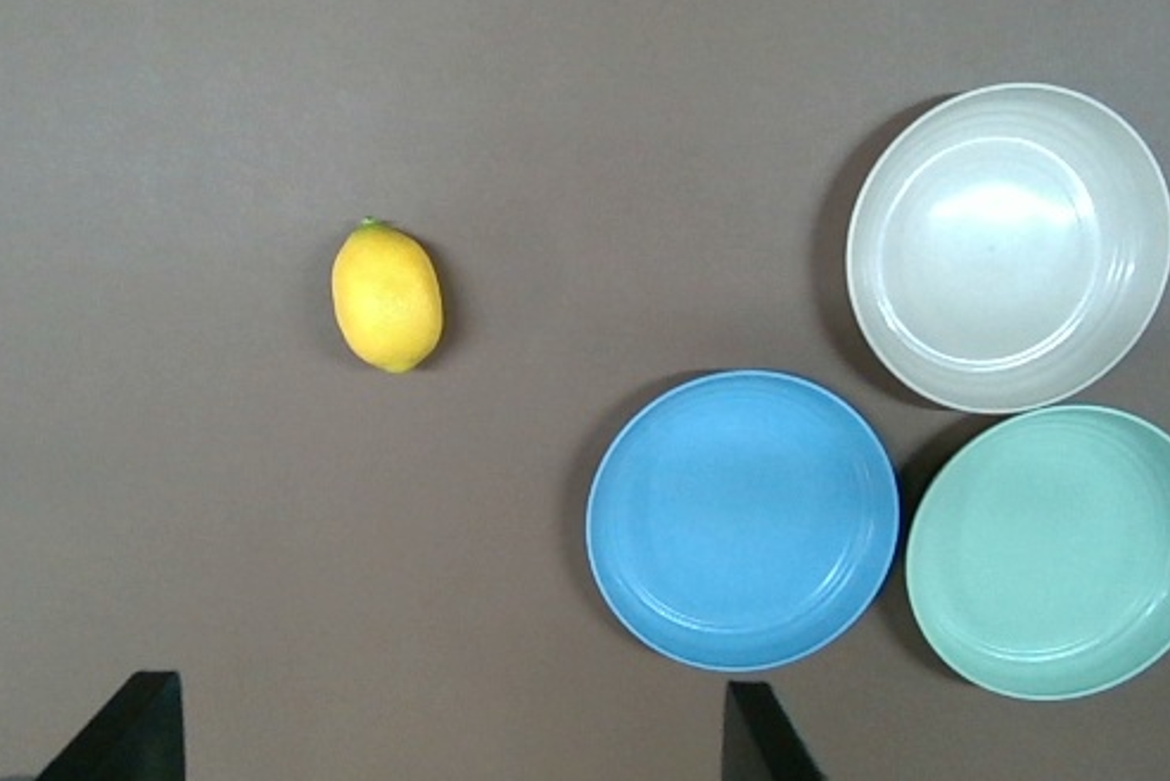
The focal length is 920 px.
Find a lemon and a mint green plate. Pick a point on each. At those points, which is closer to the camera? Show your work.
Lemon: at (388, 295), depth ≈ 51.8 cm
Mint green plate: at (1062, 544), depth ≈ 59.8 cm
Depths: 51.8 < 59.8
Answer: lemon
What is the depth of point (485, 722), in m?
0.63
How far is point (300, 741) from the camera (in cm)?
63.2
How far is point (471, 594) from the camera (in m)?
0.61
